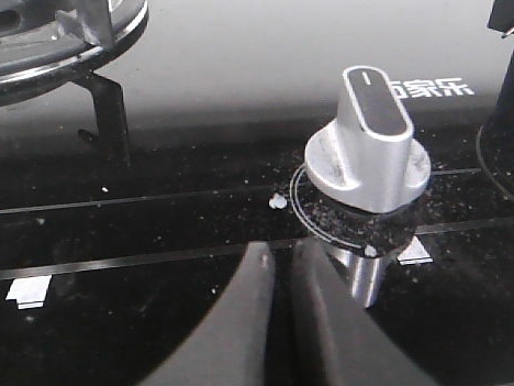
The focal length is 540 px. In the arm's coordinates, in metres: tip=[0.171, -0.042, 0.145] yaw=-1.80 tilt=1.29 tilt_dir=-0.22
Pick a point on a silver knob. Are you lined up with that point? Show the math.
Silver knob: at (367, 151)
Going straight down, the gripper lands at: (278, 375)
Gap right in the picture ≈ 0.025 m
Gap up in the picture ≈ 0.051 m
Picture right, in the arm's axes = (cos(yaw), sin(yaw)) = (cos(-1.80), sin(-1.80)) = (-0.227, -0.974)
Picture up, in the arm's axes = (-sin(yaw), cos(yaw)) = (0.974, -0.227)
Move = gap right × picture right + gap up × picture up = 0.025 × (-0.227, -0.974) + 0.051 × (0.974, -0.227) = (0.044, -0.036) m
Target = tip + move = (0.171, -0.042) + (0.044, -0.036) = (0.215, -0.078) m
Distance to move = √(0.044² + (-0.036)²) = 0.057 m
Lined up (within 0.02 m)? 0.057 ≥ 0.02, so no
